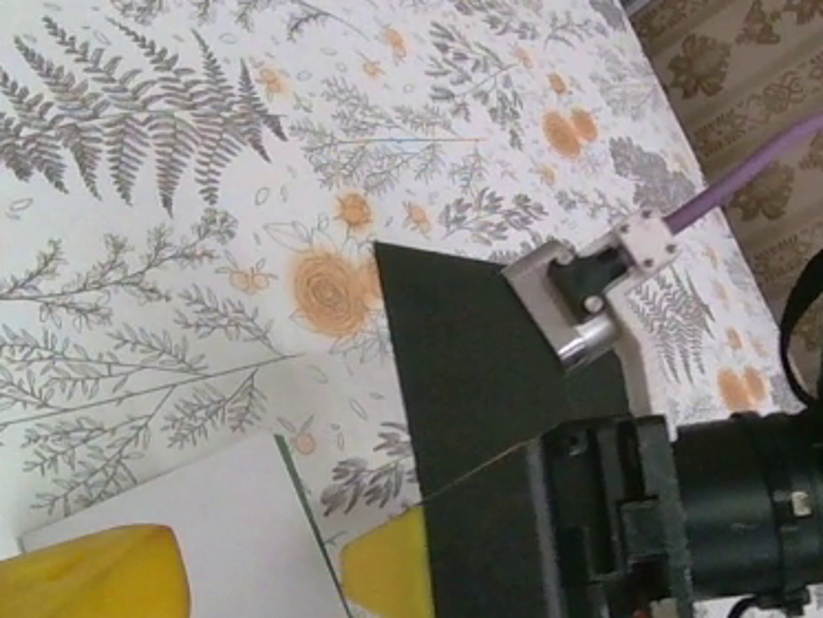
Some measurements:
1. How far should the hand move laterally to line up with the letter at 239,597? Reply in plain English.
To be in line with the letter at 239,597, the fingertips should slide 3.9 inches to the left.
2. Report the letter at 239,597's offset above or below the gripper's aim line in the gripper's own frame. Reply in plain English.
According to the wrist camera, the letter at 239,597 sits relative to the claw's center line at 6.0 inches down.
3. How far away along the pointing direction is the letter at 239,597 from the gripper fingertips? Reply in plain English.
The letter at 239,597 lies ahead of the gripper tips, along the gripper axis, by 5.1 inches.
